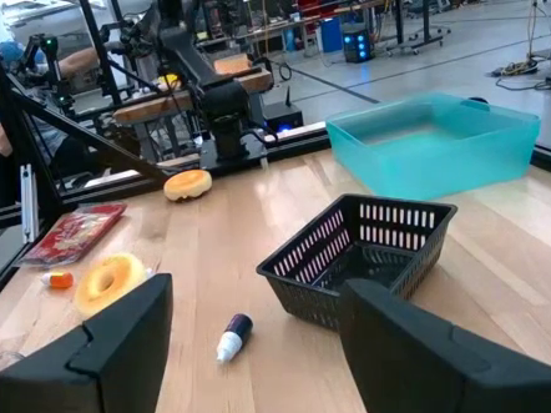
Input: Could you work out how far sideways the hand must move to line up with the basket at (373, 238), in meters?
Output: 0.147 meters right
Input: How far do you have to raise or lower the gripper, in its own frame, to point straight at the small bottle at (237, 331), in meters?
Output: 0.148 meters down
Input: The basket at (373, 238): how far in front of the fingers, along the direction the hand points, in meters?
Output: Approx. 0.288 meters
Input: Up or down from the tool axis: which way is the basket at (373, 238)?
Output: Down
